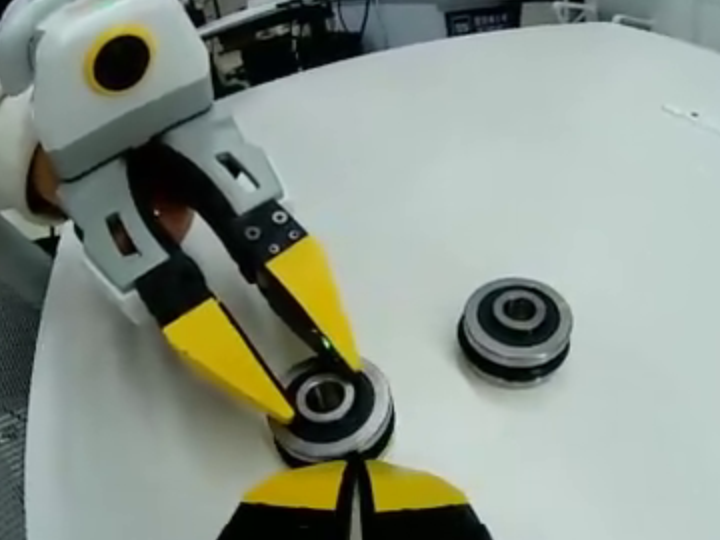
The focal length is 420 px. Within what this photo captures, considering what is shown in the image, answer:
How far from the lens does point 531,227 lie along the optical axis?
219mm

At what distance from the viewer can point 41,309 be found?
0.263 meters

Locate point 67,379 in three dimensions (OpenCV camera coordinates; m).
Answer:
(-0.156, 0.059, 0.182)

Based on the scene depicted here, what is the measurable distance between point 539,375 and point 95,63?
184mm

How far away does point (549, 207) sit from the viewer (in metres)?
0.231

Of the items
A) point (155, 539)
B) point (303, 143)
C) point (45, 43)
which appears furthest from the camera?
point (303, 143)

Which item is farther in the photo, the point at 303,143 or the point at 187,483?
the point at 303,143

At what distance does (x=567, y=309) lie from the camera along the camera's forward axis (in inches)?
5.75

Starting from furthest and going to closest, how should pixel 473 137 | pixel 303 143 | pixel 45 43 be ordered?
pixel 303 143
pixel 473 137
pixel 45 43

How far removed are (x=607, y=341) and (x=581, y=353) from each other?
1.4cm

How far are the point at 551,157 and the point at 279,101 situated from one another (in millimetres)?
350

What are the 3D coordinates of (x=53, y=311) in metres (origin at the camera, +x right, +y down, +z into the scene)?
(-0.207, 0.029, 0.232)

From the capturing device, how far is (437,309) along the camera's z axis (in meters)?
0.185

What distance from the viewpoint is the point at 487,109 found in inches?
14.43

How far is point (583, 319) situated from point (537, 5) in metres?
2.440

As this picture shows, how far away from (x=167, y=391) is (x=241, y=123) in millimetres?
363

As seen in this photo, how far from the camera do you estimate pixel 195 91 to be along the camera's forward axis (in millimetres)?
136

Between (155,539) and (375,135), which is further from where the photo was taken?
(375,135)

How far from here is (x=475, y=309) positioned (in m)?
0.156

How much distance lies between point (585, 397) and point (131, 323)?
223 millimetres

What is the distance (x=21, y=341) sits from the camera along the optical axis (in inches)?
9.27

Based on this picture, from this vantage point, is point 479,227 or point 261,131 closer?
point 479,227

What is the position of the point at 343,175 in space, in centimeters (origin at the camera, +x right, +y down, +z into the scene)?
(-1.2, -6.8, 30.0)
